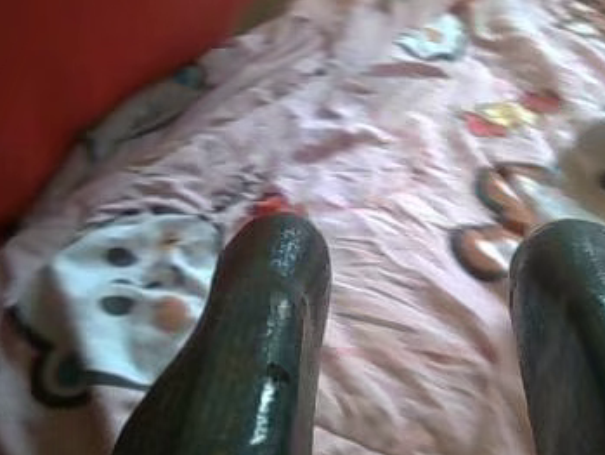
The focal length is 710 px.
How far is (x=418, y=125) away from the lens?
690 millimetres

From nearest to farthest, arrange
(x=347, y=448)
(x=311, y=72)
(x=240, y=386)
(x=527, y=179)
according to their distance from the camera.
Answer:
1. (x=240, y=386)
2. (x=347, y=448)
3. (x=527, y=179)
4. (x=311, y=72)

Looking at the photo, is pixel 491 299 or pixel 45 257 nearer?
pixel 491 299

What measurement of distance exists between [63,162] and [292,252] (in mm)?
687

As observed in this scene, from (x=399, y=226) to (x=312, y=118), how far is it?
0.176 metres

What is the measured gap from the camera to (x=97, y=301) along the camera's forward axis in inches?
19.47

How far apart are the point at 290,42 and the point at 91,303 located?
496 mm

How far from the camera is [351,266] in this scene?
1.703 ft

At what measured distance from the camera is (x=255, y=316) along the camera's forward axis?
73 mm

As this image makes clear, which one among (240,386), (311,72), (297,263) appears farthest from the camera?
(311,72)

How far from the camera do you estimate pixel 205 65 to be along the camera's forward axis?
861 millimetres

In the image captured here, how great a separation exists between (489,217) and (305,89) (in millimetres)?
268

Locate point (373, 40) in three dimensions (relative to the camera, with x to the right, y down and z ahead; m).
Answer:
(0.086, -0.226, 0.843)

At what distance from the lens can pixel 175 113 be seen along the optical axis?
0.800 meters

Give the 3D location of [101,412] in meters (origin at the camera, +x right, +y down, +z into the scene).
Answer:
(-0.121, 0.112, 0.436)

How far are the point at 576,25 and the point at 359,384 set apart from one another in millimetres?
675

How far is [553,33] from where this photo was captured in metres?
0.846

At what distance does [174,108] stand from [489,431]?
56.7cm

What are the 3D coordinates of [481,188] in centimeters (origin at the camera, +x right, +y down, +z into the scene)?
(15.4, -3.3, 59.3)

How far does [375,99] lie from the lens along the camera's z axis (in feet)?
2.381

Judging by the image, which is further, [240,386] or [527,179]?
[527,179]

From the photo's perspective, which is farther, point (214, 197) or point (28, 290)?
point (214, 197)

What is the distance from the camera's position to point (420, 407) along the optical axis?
0.410 meters
